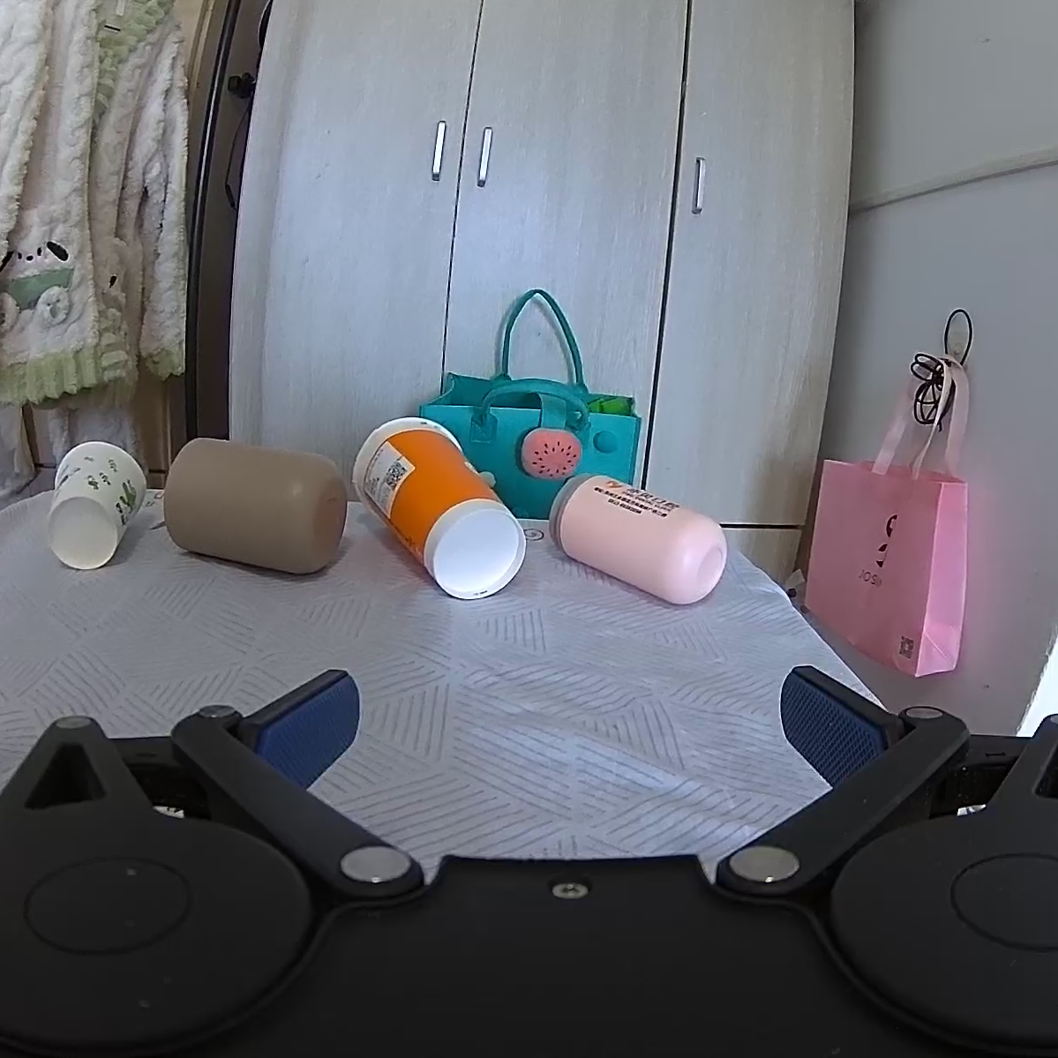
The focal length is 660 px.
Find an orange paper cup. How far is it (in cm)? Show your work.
Location: (415, 478)
Edges: (402, 541), (477, 474)
Apparent size = √((477 − 402)² + (541 − 474)²) = 101 px
True size ≈ 6.1 cm
Distance = focal length × true size ÷ apparent size = 660 × 6.1 ÷ 101 = 39.9 cm
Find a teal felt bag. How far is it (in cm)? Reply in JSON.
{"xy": [532, 434], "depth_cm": 83.0}
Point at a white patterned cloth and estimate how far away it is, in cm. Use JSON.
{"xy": [571, 713], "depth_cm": 28.3}
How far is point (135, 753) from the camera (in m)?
0.07
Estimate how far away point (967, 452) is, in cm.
77.1
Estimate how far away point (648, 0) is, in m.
0.84
